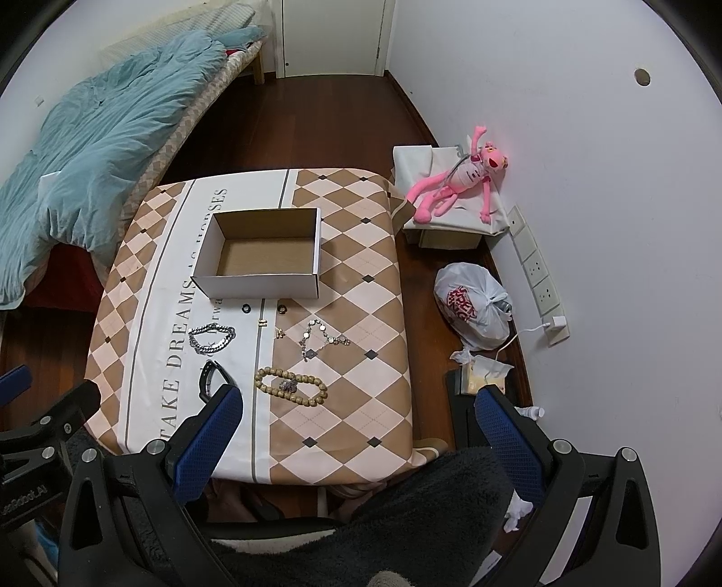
The spot at (410, 434) has a depth from the camera of 34.8 centimetres.
The camera's distance to the spot at (346, 387) comes out to 36.4 centimetres.
The estimated distance from the spot at (410, 434) to the spot at (428, 430) is 47.1 centimetres.
The spot at (467, 178) has a depth from the camera of 82.5 centimetres.
The camera's distance to the spot at (315, 508) is greater than its distance to the spot at (178, 510) by 58.8 centimetres.
